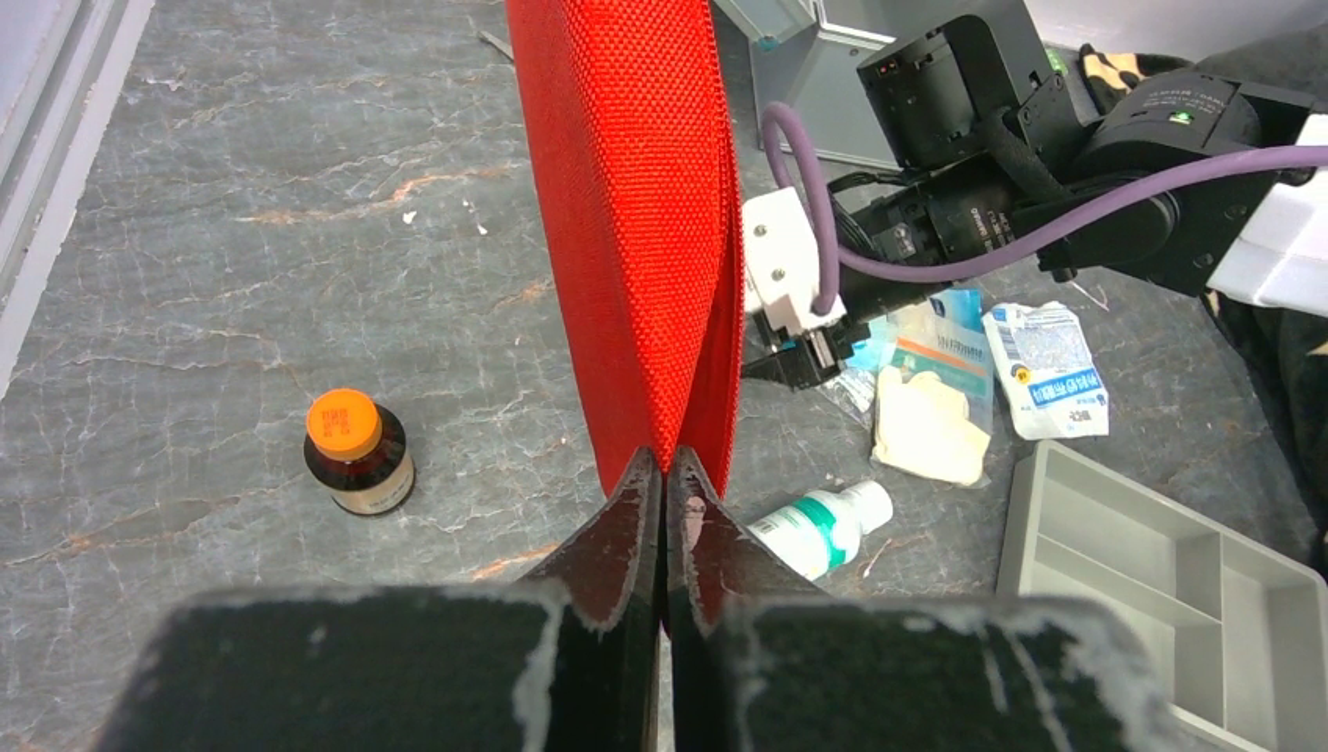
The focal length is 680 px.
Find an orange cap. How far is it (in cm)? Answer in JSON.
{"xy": [343, 423], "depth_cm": 28.9}
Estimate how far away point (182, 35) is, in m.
0.459
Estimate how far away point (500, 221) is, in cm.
46.3
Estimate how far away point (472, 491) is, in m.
0.387
